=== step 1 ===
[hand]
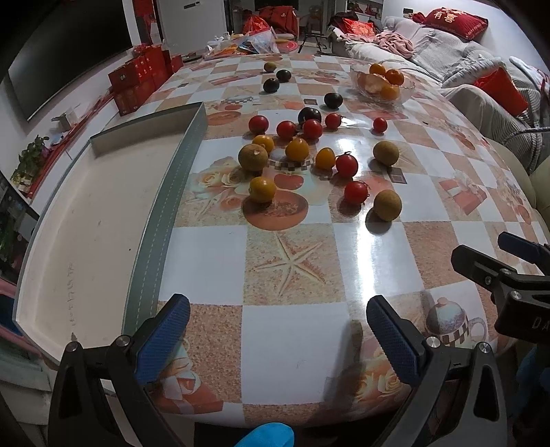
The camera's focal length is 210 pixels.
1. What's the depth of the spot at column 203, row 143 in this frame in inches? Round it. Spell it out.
nine inches
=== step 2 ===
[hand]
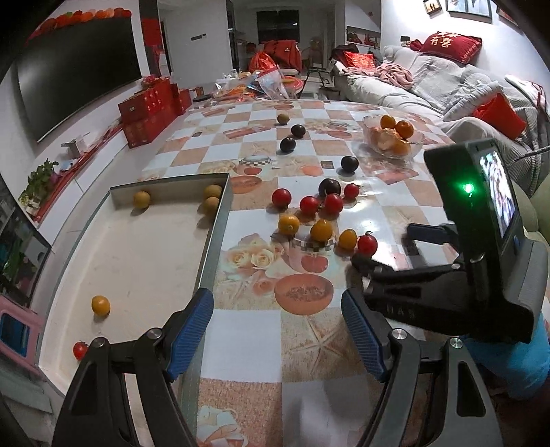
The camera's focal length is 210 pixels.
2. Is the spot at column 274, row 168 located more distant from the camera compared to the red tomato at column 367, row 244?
yes
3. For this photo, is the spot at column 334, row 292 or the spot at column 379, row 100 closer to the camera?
the spot at column 334, row 292
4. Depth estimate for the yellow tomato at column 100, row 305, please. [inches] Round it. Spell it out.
six inches
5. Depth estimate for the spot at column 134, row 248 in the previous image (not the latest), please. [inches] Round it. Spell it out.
six inches
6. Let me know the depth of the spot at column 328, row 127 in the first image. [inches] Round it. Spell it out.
nine inches
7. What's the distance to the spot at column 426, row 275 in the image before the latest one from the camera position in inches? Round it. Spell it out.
five inches
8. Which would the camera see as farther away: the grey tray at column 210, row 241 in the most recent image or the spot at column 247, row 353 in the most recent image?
the grey tray at column 210, row 241 in the most recent image
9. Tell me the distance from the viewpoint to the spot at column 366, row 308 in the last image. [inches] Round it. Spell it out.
four inches
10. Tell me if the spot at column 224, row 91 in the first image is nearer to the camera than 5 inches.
no
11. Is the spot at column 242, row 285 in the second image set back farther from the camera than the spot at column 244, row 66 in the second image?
no
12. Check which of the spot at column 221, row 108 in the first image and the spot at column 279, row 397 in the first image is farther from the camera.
the spot at column 221, row 108 in the first image
